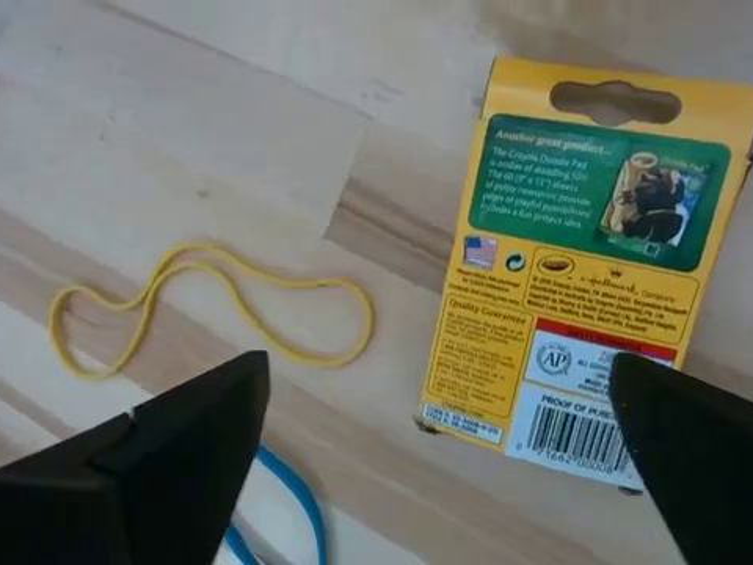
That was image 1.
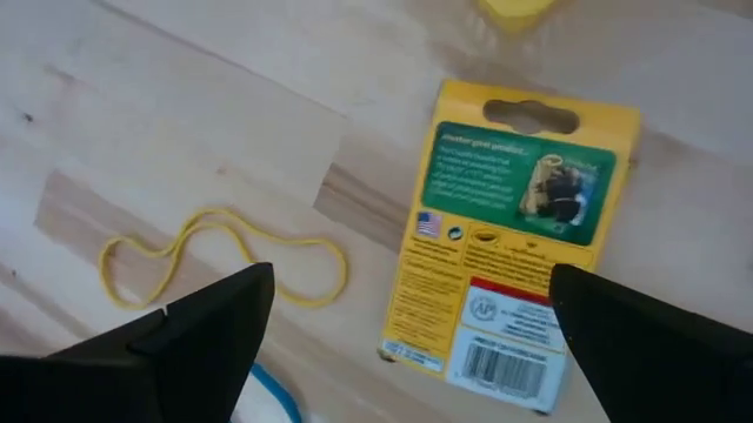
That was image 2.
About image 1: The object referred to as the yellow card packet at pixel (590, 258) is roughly 4.5 in long.
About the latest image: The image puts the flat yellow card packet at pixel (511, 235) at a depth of 5.4 in.
